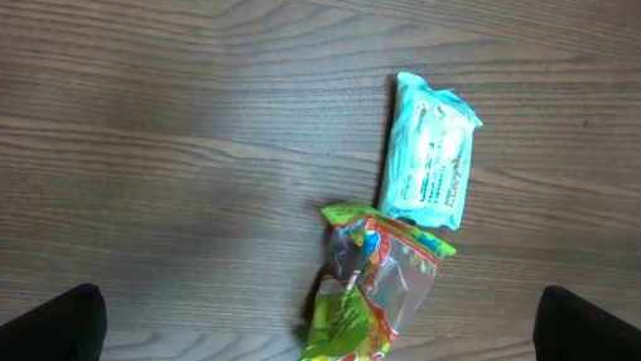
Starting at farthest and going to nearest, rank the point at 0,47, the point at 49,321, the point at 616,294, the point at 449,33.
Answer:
the point at 616,294 > the point at 449,33 > the point at 0,47 > the point at 49,321

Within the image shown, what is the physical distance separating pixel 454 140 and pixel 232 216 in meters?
0.19

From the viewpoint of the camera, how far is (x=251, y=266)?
34.9 centimetres

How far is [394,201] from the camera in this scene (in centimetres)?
34.5

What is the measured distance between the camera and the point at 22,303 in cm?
31.4

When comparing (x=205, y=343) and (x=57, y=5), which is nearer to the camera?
(x=57, y=5)

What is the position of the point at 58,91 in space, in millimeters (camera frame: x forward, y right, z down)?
(304, -199, -68)

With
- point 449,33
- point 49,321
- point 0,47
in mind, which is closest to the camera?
point 49,321

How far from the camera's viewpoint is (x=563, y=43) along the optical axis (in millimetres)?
391

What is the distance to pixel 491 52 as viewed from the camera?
37.6 cm

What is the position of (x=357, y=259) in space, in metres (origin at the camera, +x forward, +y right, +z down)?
(0.311, 0.028, 0.059)

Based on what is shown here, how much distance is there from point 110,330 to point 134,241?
7.4cm

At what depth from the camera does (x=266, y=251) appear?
35.0 cm

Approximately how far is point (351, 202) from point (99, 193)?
20.5cm

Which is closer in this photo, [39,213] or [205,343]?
[39,213]

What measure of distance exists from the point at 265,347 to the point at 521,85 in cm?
33.5

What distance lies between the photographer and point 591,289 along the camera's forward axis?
0.42m

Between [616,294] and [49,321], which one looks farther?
[616,294]

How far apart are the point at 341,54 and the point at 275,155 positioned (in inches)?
4.05

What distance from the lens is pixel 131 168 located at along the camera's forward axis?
0.32 meters

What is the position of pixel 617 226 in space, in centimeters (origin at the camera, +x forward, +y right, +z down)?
(42.5, 30.6, 4.7)

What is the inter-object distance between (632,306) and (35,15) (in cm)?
61.6

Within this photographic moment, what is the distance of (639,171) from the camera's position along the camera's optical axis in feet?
1.39
